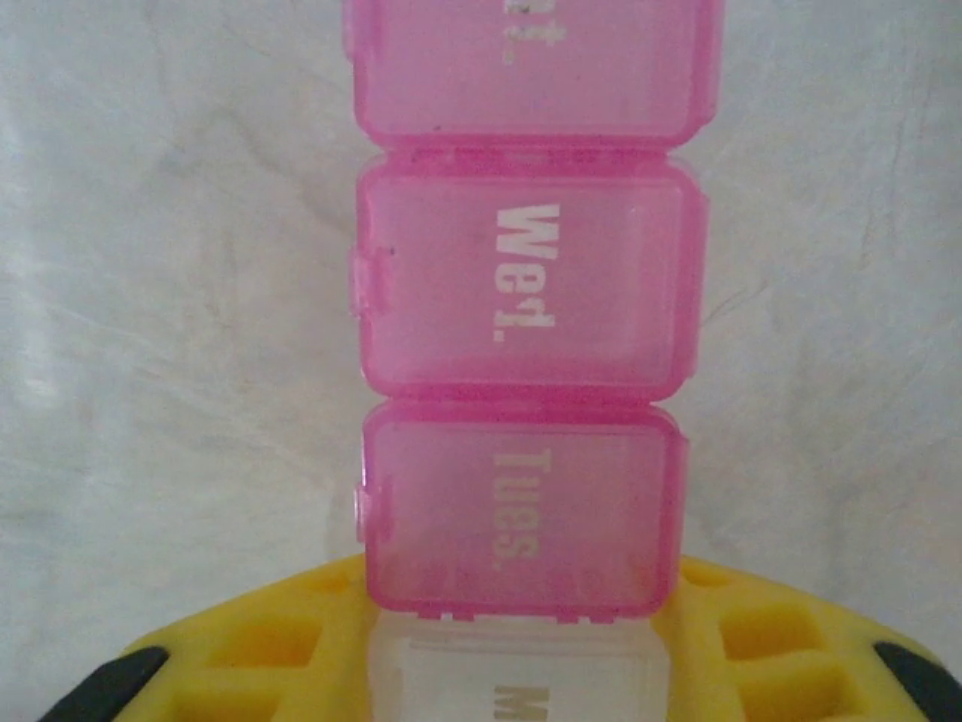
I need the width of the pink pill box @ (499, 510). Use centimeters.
2.5 cm
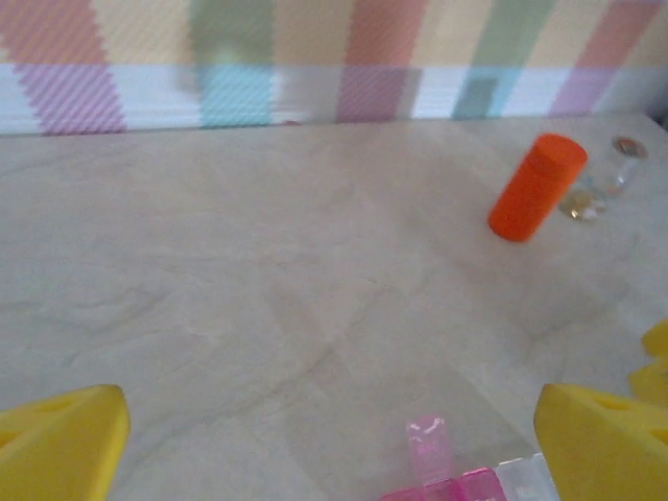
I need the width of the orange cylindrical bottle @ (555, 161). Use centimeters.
5.0 cm
